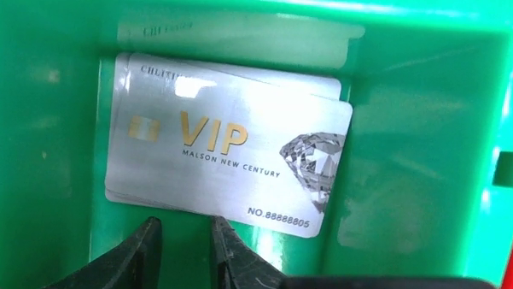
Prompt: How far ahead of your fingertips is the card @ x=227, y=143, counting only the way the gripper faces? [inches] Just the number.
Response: 0.8

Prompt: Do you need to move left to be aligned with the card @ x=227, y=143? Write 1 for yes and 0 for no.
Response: 0

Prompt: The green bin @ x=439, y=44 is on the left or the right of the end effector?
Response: right

